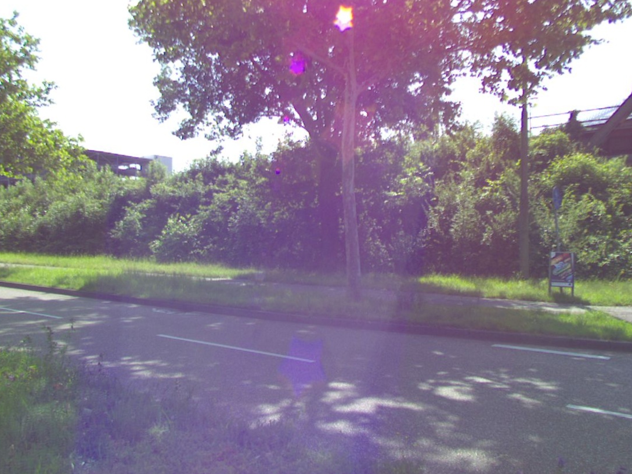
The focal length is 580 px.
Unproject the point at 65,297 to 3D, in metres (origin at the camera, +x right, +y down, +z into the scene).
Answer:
(-7.31, 1.71, 16.31)

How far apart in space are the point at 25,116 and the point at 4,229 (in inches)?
1082

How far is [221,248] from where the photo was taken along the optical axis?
101 feet

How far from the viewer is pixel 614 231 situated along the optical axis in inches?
859

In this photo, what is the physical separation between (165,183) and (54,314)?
28754mm

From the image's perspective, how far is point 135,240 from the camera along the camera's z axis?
34835 millimetres

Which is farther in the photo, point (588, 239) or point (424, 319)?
point (588, 239)

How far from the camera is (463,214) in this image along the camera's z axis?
2222 centimetres

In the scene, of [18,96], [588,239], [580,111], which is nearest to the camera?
[588,239]

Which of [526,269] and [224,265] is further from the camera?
[224,265]

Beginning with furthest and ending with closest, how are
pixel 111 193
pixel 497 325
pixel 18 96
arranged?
pixel 111 193, pixel 18 96, pixel 497 325

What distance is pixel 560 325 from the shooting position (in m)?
10.0

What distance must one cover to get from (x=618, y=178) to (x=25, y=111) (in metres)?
23.5

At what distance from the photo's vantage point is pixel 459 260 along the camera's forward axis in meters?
22.4

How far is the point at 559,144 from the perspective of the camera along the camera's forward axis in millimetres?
27006

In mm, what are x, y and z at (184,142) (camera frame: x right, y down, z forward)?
(-6176, -4288, 26425)

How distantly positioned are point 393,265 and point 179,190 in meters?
19.3

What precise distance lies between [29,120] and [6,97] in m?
2.19

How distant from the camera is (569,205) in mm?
22982

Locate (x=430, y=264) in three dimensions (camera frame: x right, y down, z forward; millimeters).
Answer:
(4392, 1012, 23139)

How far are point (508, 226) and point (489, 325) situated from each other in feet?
39.7

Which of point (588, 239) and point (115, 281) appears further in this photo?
point (588, 239)

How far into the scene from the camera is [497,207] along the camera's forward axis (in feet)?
75.2
